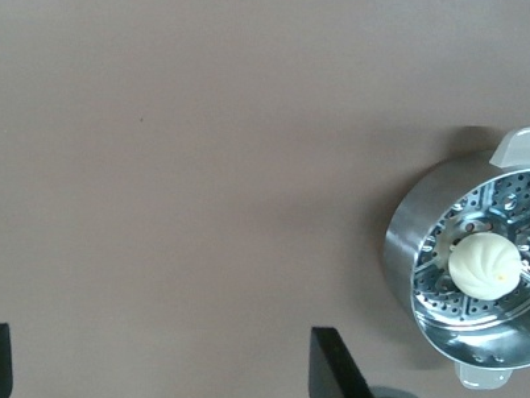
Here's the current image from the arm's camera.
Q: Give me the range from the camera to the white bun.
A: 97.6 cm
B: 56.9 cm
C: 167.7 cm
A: B
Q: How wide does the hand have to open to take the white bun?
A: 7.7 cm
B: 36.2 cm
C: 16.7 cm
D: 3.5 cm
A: A
